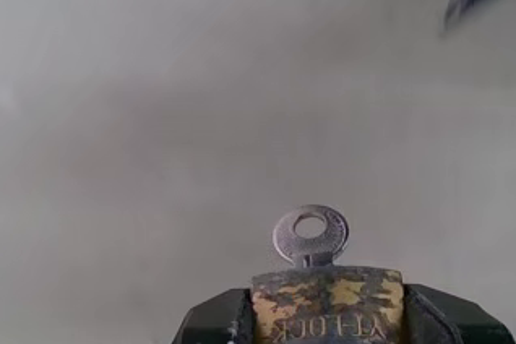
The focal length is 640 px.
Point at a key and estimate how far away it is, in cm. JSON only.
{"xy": [310, 236], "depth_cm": 10.9}
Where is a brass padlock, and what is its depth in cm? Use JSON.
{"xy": [328, 338], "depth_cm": 9.1}
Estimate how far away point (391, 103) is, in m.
0.174
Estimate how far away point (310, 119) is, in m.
0.171
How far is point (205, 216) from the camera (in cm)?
15.3
